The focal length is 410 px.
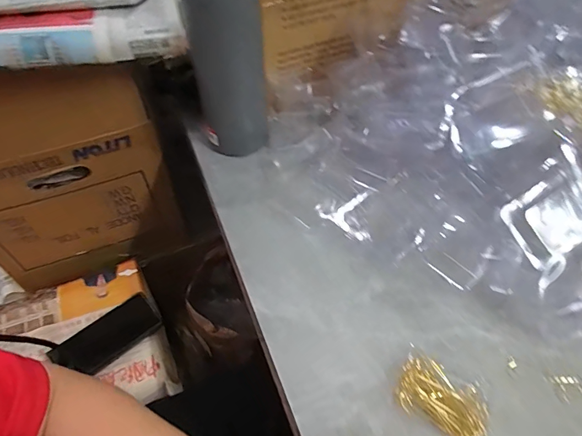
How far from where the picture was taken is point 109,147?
0.62 meters

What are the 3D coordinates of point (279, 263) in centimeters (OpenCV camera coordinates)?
(-1.3, 4.9, 43.9)

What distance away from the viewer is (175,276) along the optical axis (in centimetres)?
83.4

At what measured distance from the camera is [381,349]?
37.8 centimetres

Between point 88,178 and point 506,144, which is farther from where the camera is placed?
point 88,178

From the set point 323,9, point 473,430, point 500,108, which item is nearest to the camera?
point 473,430

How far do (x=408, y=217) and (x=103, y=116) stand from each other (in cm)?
43.1

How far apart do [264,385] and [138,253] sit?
1.374 ft

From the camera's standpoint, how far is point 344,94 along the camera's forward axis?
0.54 m

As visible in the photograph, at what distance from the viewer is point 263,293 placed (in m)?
0.41

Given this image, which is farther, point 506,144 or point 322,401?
point 506,144

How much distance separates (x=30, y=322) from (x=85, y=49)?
1.610ft

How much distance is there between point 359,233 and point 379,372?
14.9 cm

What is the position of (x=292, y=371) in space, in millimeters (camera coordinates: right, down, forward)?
(1, 138, 367)

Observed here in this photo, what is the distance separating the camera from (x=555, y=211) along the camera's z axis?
407 millimetres

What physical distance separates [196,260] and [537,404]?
2.151 ft

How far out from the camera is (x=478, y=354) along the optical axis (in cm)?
37.1

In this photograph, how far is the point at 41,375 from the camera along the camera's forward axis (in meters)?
0.29

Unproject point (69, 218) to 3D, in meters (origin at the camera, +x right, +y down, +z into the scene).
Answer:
(-0.373, 0.000, 0.689)

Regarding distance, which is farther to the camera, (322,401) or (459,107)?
(459,107)

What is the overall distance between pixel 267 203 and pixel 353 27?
272 mm

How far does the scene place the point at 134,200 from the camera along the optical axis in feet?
2.36

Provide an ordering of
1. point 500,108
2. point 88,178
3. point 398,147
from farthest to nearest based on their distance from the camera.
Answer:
point 88,178, point 398,147, point 500,108
